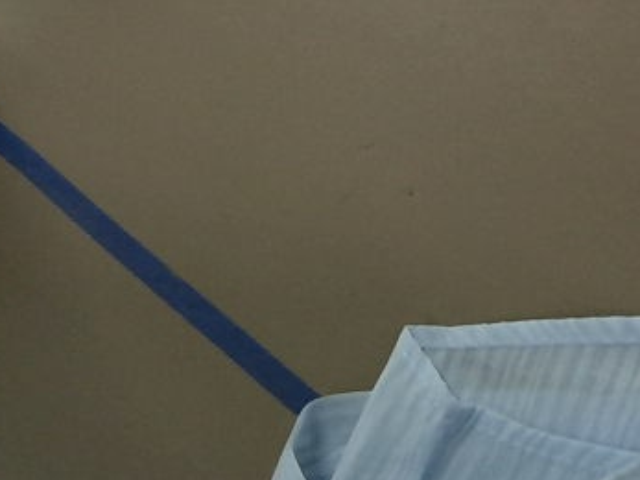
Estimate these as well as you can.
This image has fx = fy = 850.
Give the depth of pixel (x=506, y=427) relative to the camera. I need it in centimetres.
Answer: Around 24.9 centimeters.
Say the depth of pixel (x=260, y=279). I need it in centimetres.
Answer: Around 28.6 centimeters.
Tell me how far into the scene pixel (x=6, y=233) sits, measured from the camera. I need it in centimetres.
Answer: Around 32.9 centimeters.
Find the depth of pixel (x=281, y=359). I need it in centimetres.
Answer: Around 28.1 centimeters.
Need depth of pixel (x=224, y=401) from the camera. I need it in centimetres.
Answer: Around 28.8 centimeters.
Checking: how far is pixel (x=281, y=359) from pixel (x=6, y=233)? I need it in centimetres.
Answer: Around 12.2 centimeters.
From the camera's point of view, is pixel (x=532, y=224) more than 33 centimeters away? Reply YES or NO.
Answer: NO.
